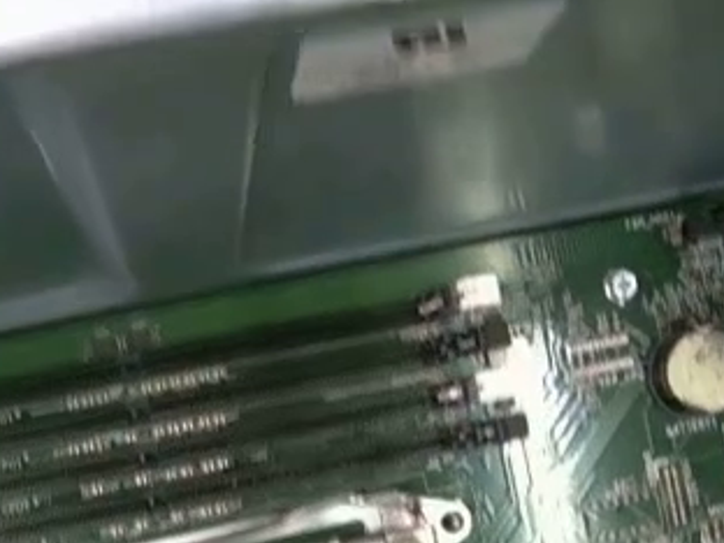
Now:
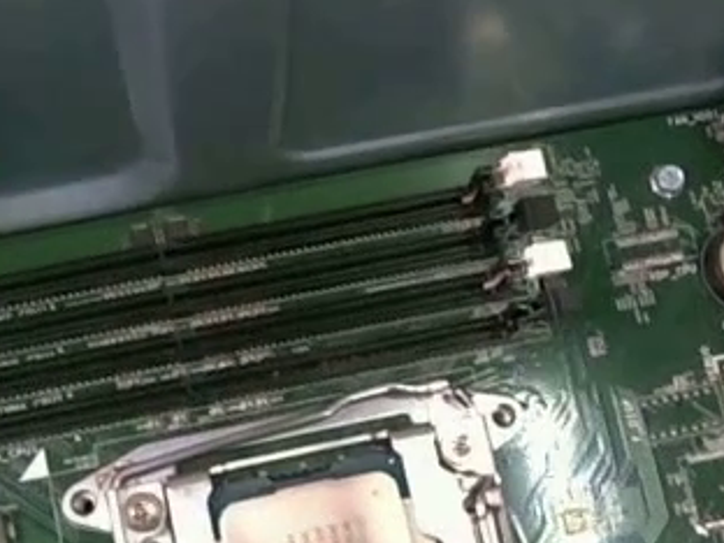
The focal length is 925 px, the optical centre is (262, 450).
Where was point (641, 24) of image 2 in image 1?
[597, 168]
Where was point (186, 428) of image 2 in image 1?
[148, 534]
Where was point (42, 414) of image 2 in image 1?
[10, 521]
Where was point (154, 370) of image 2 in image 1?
[117, 477]
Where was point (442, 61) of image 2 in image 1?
[398, 206]
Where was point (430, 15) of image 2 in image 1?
[385, 185]
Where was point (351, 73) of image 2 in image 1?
[308, 221]
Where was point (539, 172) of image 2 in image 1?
[493, 297]
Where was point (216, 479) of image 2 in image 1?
out of view
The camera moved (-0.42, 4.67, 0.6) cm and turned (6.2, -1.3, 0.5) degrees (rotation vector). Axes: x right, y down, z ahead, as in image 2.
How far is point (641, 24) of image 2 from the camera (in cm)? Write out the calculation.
In image 1: (597, 168)
Lens distortion: small
Without the rotation = (597, 168) rotated by (-6.2, 1.3, -0.5) degrees = (610, 270)
Shift in y = 270 - 24 = 246 px
Pixels from centre = 270 - 450 = -180 px
Depth = (focal length * move down - pixels from centre * move ahead) / shift = (925 * 4.67 - (-180) * 0.6) / 246 = (4319.75 - (-108)) / 246 = 4427.75 / 246 = 18.0 cm
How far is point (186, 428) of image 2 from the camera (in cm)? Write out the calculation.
In image 1: (148, 534)
Lens distortion: small
Without the rotation = (148, 534) rotated by (-6.2, 1.3, -0.5) degrees = (169, 637)
Shift in y = 637 - 428 = 209 px
Pixels from centre = 637 - 450 = 187 px
Depth = (focal length * move down - pixels from centre * move ahead) / shift = (925 * 4.67 - 187 * 0.6) / 209 = (4319.75 - 112.2) / 209 = 4207.55 / 209 = 20.1 cm
